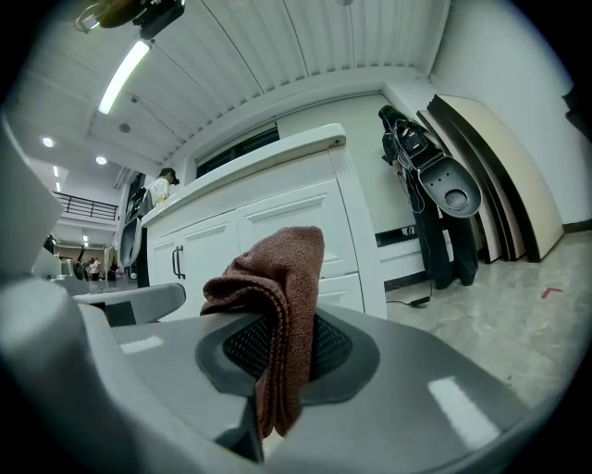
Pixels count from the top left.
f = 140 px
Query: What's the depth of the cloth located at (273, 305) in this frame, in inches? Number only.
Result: 3.0
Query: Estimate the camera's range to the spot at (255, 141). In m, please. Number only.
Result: 2.027
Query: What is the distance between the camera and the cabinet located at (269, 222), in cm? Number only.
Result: 36.1
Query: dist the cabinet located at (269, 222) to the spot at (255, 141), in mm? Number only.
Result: 2319
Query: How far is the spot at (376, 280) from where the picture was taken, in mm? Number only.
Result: 277
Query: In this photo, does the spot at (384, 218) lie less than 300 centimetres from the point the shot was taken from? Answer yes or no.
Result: Yes.
